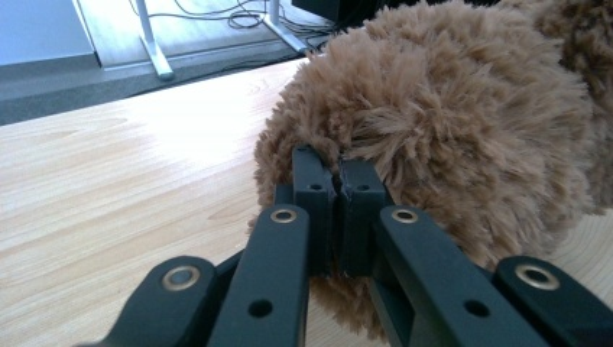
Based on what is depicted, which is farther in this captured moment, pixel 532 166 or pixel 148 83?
pixel 148 83

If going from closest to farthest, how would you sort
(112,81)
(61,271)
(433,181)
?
(433,181), (61,271), (112,81)

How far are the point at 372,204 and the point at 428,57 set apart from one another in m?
0.06

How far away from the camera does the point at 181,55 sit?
1.67m

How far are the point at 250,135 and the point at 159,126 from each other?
0.10m

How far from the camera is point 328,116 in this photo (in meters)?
0.10

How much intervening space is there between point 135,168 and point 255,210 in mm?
129

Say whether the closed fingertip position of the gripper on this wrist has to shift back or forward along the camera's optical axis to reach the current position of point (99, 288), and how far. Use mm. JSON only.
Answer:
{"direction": "forward", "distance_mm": 122}

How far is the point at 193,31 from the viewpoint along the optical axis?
1862 millimetres

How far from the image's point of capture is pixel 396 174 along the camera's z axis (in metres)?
0.10

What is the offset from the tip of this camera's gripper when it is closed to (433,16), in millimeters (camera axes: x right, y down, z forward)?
(44, -56, 13)

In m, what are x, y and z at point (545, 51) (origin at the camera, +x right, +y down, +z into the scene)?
(0.093, -0.048, 0.121)

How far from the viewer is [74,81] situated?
54.97 inches

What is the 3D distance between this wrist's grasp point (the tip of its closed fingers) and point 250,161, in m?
0.23

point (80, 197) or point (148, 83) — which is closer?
point (80, 197)

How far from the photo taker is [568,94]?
0.378ft

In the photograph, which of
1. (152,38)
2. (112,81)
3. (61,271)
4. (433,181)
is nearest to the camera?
(433,181)

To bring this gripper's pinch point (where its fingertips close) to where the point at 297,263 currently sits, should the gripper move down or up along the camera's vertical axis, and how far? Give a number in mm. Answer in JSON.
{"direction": "down", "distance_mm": 22}

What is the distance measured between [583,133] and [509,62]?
42mm

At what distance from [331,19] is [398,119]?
1.90 m

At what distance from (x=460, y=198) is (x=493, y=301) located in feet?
0.18

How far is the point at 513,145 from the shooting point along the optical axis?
10.4 cm

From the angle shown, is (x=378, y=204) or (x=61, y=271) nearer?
(x=378, y=204)

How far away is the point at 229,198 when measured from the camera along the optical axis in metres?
0.30

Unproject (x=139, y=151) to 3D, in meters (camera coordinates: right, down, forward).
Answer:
(-0.174, -0.024, 0.325)

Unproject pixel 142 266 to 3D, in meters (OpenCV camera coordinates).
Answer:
(-0.128, 0.073, 0.244)

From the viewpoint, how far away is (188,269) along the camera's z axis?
0.06 metres
